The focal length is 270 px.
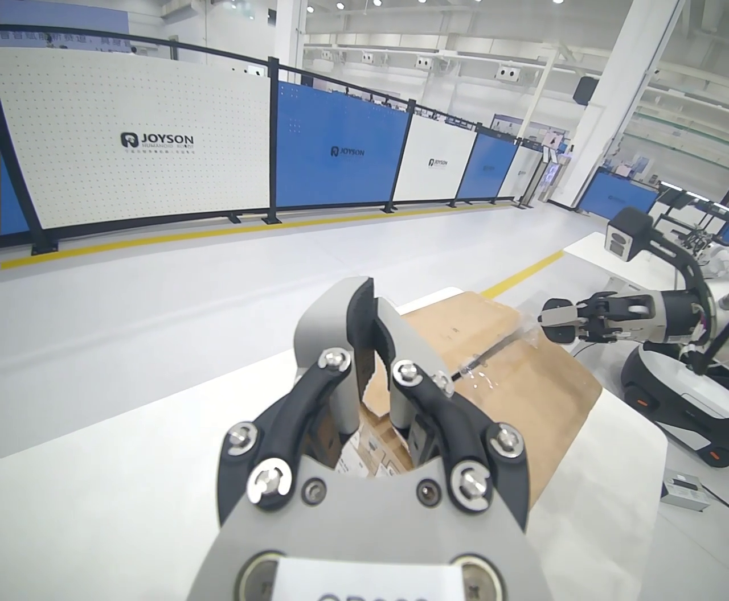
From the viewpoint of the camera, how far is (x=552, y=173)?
196.76 inches

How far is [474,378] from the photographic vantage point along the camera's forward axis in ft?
1.02

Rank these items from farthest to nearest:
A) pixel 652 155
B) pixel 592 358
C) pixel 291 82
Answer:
pixel 652 155
pixel 291 82
pixel 592 358

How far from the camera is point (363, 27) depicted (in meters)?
5.66

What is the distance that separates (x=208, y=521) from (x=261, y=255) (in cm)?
182.0

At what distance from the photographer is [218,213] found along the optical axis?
2.07 m

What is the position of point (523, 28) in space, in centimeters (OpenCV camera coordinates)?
(284.4, -513.1, 464.9)

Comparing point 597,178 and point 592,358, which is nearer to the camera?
point 592,358

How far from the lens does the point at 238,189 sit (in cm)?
207.6

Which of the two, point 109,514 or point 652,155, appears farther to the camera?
point 652,155

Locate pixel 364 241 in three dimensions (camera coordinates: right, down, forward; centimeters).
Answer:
(-6.6, -53.4, 245.5)

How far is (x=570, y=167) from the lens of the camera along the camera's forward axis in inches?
193.16

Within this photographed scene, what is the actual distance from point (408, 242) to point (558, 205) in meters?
4.50

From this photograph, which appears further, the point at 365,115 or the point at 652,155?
the point at 652,155

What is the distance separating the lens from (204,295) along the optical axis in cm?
145.9

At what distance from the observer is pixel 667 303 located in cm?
25.7

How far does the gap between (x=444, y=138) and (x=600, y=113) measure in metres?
3.47

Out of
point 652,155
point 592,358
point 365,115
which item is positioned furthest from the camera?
point 652,155

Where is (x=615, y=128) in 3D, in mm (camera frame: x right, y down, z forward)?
(4126, -2923, 4239)

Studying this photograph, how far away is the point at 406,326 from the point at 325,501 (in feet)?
0.23

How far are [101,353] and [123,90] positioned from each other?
1.44m

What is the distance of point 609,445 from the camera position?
46.2cm

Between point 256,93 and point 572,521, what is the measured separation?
2504 millimetres
